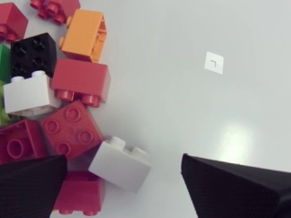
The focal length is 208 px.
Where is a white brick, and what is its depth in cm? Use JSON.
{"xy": [120, 164], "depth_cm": 11.3}
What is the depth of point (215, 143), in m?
0.146
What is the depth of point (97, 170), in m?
0.112
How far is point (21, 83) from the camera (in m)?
0.117
